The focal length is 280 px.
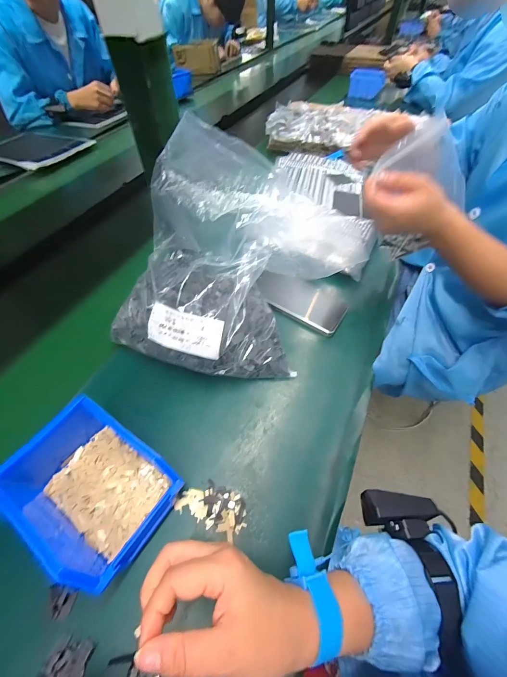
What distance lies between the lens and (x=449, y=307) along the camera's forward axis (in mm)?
597

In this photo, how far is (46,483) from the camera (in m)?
0.298

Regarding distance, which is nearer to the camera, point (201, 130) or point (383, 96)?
point (201, 130)

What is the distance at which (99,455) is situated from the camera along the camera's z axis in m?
0.315

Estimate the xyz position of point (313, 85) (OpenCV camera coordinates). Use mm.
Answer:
(325, -1374, 1505)

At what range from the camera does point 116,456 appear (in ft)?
1.027

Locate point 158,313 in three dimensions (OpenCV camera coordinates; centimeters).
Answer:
(-11.6, -3.1, 33.8)

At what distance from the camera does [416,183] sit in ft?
1.177

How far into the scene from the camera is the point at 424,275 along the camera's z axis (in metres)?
0.657

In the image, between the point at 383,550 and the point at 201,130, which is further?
the point at 201,130

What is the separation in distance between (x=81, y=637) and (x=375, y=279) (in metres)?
0.583

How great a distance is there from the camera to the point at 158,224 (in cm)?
39.1

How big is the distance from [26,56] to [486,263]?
150.6cm

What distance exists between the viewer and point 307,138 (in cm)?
77.6

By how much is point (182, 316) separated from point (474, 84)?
4.252ft

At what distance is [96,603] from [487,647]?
1.023 ft

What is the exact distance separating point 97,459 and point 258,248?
30.9cm

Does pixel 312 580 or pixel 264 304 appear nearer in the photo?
pixel 312 580

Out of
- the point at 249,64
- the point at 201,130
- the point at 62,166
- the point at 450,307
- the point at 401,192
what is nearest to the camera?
the point at 201,130

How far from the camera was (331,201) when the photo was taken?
603 mm

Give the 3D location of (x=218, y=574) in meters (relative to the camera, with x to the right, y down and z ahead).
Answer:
(-0.023, 0.157, 0.185)

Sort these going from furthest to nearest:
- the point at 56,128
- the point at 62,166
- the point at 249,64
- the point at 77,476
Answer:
the point at 249,64 > the point at 56,128 > the point at 62,166 > the point at 77,476

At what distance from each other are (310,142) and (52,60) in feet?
3.508
